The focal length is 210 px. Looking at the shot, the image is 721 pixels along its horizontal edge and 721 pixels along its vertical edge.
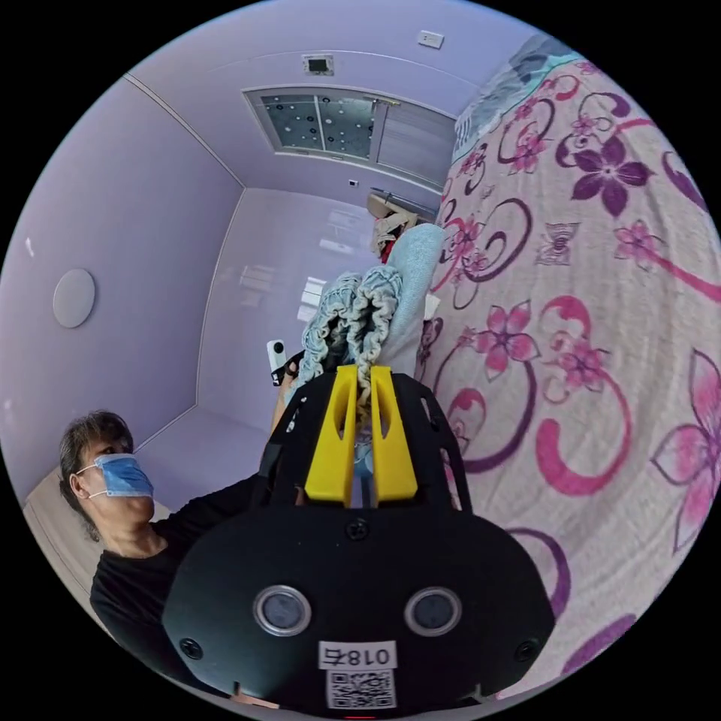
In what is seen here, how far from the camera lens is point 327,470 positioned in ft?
0.216

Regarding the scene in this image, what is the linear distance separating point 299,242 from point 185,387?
235.4cm

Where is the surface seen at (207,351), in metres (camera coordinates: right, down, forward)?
(-2.026, -0.216, 2.415)

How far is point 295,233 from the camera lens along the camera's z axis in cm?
207.6

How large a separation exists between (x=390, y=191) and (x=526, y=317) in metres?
1.992

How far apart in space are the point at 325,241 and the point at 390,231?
0.796 metres

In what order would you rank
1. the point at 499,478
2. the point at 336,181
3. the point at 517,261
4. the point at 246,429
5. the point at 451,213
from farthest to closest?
the point at 246,429
the point at 336,181
the point at 451,213
the point at 517,261
the point at 499,478

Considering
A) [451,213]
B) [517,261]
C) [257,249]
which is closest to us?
[517,261]

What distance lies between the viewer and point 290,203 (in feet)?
6.422

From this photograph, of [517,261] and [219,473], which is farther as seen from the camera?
[219,473]

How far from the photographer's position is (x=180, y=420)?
2.156 m

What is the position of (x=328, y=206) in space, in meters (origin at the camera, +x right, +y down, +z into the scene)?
(-0.348, -1.822, 1.992)

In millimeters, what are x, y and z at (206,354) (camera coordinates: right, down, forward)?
(-2060, -177, 2425)

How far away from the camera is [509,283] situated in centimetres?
25.4

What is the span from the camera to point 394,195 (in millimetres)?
1519

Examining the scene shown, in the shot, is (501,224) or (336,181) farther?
(336,181)

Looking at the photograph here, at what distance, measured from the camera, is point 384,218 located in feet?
5.708

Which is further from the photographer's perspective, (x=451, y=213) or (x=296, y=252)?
(x=296, y=252)

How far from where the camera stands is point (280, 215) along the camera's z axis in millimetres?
2000

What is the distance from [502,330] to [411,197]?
1.920 m

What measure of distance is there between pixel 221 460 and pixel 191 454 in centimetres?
36.9

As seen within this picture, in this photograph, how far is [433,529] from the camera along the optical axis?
0.143ft

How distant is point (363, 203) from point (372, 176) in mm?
542
